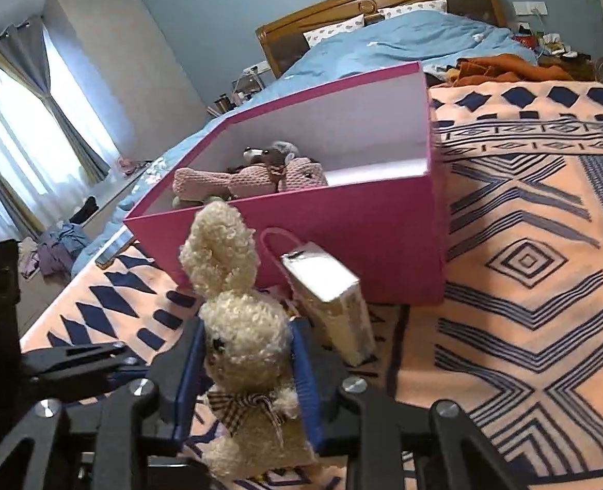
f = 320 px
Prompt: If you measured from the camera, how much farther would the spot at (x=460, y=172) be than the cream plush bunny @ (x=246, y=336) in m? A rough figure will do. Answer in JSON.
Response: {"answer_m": 0.20}

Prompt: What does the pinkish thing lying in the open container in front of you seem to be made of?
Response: It seems to be made of knitted yarn.

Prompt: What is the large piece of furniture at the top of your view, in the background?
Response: It is a bed with a wooden headboard.

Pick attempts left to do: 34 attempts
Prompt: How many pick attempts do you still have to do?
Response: 34 attempts

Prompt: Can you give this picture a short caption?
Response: Gripper around a plush bunny by a pink box

